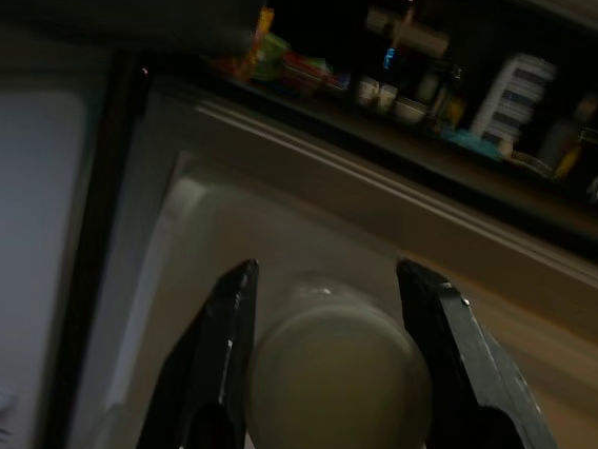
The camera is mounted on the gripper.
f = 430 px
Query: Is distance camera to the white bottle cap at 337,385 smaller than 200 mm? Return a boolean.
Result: True
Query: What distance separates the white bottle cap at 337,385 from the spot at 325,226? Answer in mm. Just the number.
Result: 150
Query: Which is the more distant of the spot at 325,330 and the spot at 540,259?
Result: spot at 540,259
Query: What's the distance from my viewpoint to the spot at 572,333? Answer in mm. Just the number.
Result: 220
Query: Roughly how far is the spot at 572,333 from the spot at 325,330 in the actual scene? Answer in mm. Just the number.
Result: 202
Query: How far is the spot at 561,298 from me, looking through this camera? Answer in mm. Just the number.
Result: 215
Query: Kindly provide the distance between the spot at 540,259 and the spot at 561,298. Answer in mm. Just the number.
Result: 25
